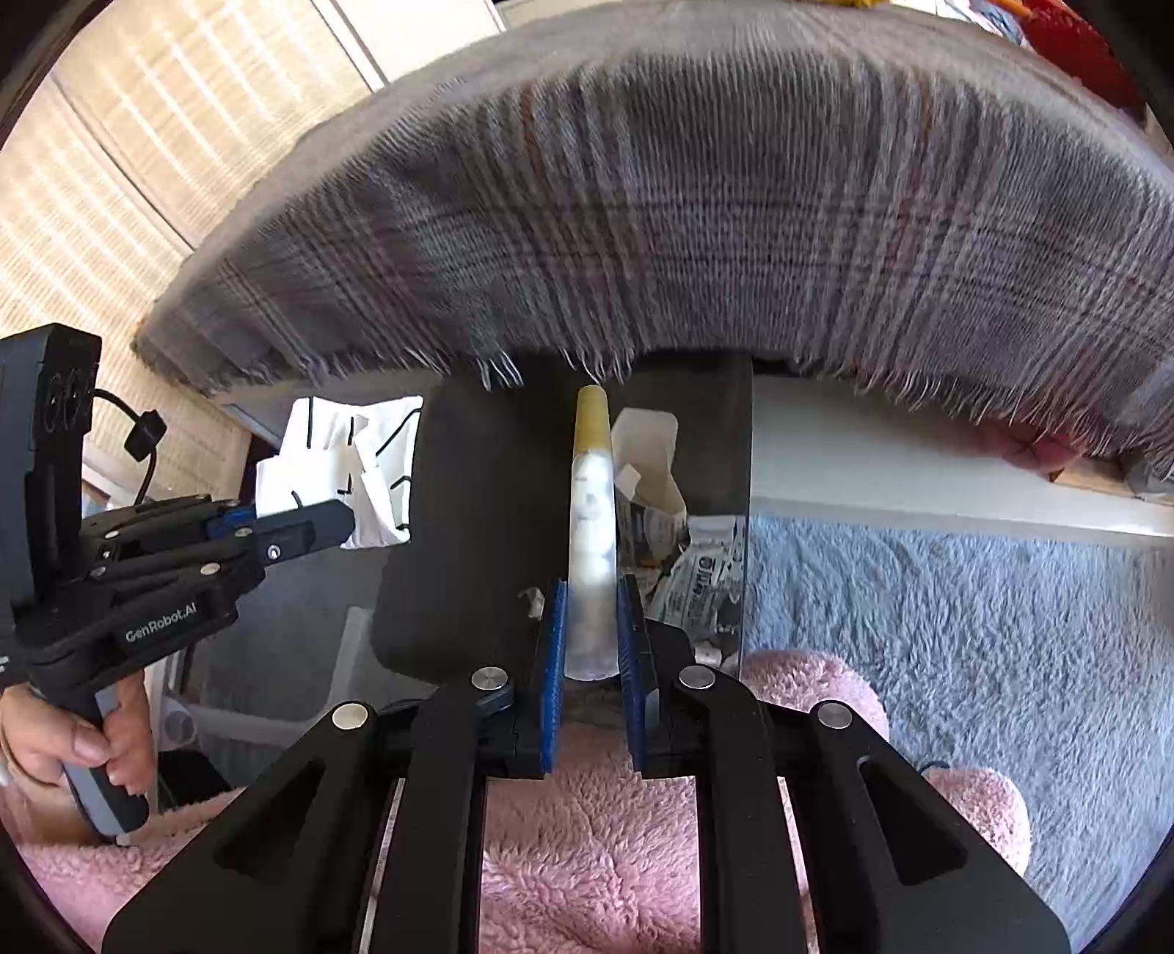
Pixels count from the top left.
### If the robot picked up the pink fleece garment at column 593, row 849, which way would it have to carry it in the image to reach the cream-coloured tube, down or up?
Up.

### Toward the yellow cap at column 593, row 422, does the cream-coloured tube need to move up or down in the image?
Up.

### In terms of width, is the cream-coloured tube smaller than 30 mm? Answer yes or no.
Yes.

